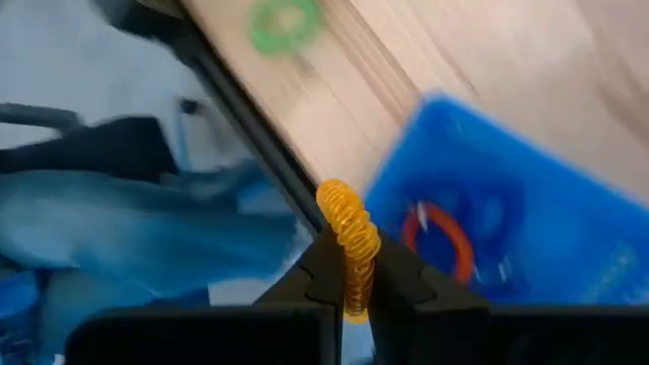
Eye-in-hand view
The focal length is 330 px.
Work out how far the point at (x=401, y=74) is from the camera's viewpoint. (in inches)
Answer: 8.7 in
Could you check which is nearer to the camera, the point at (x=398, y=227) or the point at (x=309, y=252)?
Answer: the point at (x=309, y=252)
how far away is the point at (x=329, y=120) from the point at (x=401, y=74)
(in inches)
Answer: 2.3 in
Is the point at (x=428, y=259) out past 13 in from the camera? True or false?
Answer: false
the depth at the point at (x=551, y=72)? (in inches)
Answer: 7.7 in
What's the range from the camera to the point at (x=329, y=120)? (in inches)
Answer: 9.4 in
